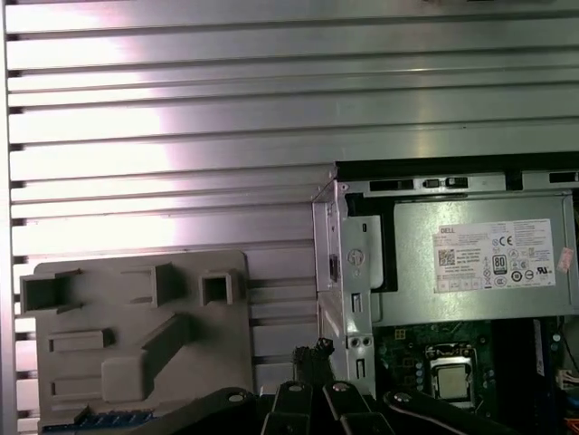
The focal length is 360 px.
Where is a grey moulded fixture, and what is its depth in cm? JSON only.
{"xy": [118, 363], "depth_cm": 22.9}
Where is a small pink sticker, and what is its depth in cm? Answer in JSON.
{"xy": [565, 261], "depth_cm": 22.6}
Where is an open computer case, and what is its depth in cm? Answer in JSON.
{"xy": [348, 273], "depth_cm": 20.9}
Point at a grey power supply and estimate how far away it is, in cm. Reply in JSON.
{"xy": [412, 290], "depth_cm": 22.3}
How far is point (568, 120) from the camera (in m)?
0.39
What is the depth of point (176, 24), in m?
0.38
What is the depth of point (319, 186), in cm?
38.1
